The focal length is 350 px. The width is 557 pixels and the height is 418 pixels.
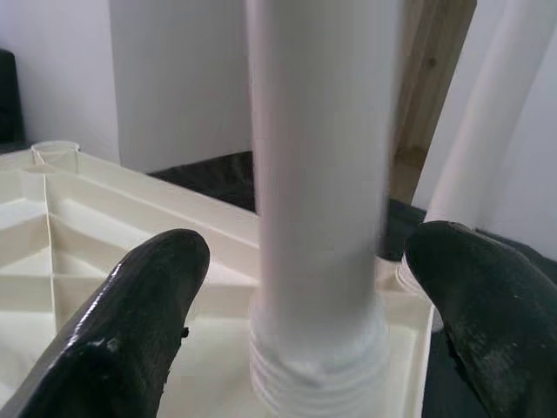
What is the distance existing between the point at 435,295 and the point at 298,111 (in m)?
0.055

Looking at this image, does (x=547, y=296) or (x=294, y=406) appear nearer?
(x=547, y=296)

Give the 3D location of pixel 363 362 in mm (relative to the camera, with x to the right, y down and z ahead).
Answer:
(24, 44, 99)

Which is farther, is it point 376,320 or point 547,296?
point 376,320

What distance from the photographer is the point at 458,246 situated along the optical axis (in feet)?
0.262

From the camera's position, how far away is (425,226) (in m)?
0.088

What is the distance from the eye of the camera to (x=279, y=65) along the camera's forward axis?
72 mm

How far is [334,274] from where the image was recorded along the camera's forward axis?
0.291 feet

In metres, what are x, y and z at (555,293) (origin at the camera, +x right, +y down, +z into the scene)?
(0.049, 0.016, 0.063)

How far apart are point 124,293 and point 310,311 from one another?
4.7cm

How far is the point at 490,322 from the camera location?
0.068 meters

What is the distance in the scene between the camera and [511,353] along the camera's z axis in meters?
0.063

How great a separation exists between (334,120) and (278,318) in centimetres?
5.5

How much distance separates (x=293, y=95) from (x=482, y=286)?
5.5 centimetres

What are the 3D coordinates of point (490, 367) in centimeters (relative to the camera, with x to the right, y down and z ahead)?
(4.0, 3.1, 6.7)

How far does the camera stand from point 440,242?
0.277 ft

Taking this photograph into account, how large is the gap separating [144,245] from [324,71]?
0.055 metres

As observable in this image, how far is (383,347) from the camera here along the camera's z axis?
10.6 cm

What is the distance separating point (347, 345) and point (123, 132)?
0.890 meters

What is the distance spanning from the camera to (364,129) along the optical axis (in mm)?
78

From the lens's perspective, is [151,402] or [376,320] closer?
[151,402]
